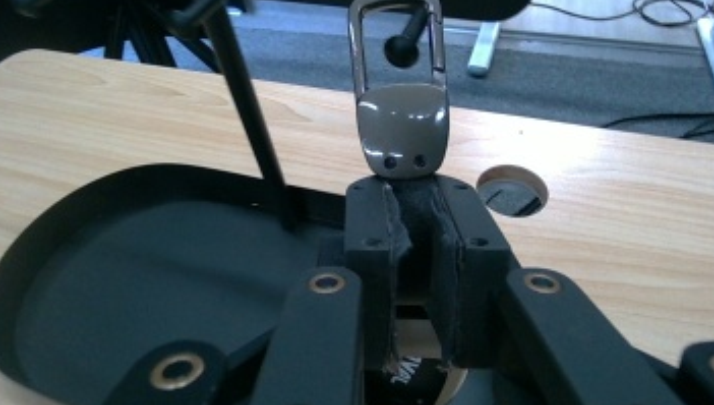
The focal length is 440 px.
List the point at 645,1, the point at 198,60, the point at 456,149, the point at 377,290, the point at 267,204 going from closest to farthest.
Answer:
the point at 377,290, the point at 267,204, the point at 456,149, the point at 198,60, the point at 645,1

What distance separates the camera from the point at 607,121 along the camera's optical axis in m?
1.283

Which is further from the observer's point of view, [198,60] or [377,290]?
[198,60]

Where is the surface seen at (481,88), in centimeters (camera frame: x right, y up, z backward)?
(40.8, 37.5, -142.9)

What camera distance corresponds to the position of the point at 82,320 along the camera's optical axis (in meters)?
0.273

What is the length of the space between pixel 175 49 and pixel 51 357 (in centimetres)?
150.8

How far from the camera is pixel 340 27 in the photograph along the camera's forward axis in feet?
5.681

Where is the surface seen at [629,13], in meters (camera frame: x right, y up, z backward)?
(1.058, 0.735, -1.649)

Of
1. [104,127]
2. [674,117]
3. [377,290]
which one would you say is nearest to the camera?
[377,290]

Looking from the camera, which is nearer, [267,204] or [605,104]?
[267,204]

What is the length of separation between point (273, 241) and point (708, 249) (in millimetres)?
279

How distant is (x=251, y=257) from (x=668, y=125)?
140.1 cm

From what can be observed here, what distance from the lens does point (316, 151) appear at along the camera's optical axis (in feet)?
1.174

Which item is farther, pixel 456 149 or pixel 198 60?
pixel 198 60

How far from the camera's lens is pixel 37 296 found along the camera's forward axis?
0.285 metres

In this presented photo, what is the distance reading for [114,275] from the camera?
0.292 m

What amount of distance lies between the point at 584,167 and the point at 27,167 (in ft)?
1.459

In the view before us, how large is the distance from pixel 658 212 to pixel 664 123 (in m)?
1.219

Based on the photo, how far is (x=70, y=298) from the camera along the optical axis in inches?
11.16

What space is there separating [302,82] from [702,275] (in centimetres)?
138.3

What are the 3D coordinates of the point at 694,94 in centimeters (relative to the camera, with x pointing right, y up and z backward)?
(105.4, 33.7, -132.9)

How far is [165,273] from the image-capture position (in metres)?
0.289

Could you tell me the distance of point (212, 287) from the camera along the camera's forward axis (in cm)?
28.0
